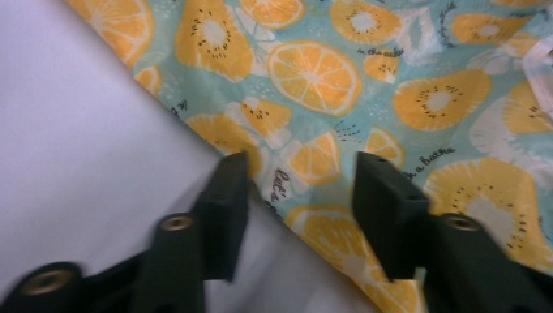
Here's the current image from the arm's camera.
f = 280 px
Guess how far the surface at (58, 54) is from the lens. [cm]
12.7 cm
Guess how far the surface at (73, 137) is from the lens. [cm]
11.2 cm
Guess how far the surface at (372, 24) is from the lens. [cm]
17.8 cm
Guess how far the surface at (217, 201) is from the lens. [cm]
6.8 cm
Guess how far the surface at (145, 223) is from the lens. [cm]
10.3 cm
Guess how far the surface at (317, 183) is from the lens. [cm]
10.1 cm
